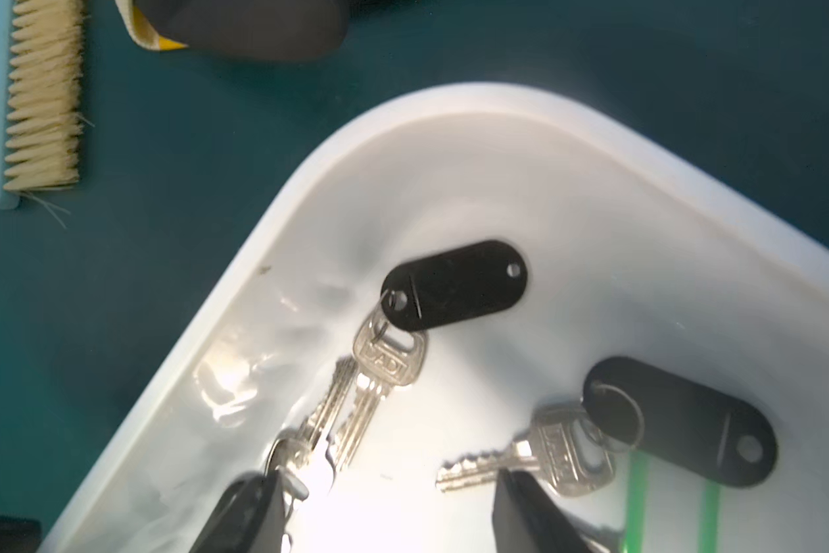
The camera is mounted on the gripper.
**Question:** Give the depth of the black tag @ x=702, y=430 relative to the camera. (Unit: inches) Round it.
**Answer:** Around 5 in.

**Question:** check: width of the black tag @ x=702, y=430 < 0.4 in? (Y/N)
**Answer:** N.

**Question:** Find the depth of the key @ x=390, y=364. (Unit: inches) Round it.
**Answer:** Around 6 in.

